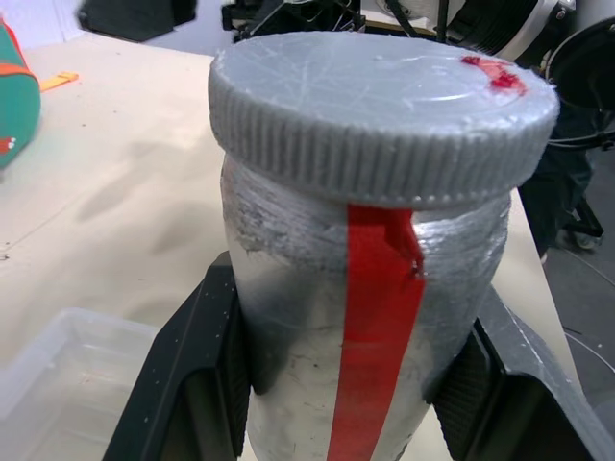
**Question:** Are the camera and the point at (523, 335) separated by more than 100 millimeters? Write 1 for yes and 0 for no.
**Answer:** 0

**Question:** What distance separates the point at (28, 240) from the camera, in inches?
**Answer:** It's roughly 11.4 inches from the lens.

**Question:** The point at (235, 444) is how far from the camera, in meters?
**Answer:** 0.070 meters or so.

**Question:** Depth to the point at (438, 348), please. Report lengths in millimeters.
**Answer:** Estimated at 60 millimeters.

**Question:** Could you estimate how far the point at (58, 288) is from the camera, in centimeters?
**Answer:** 25.4 centimeters.

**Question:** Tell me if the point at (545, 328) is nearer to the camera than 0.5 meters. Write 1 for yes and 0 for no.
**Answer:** 1

